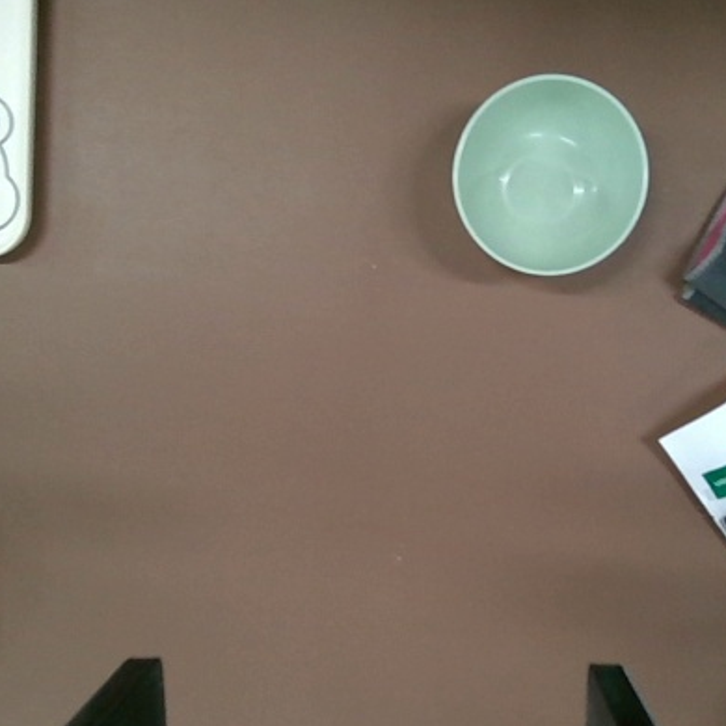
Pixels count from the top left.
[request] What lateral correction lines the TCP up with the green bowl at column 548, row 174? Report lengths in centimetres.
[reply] right by 9.5
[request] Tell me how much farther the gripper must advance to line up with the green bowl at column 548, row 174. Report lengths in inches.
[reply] 13.7
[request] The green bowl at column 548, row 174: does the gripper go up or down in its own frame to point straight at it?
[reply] up
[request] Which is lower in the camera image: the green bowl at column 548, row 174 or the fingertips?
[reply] the fingertips
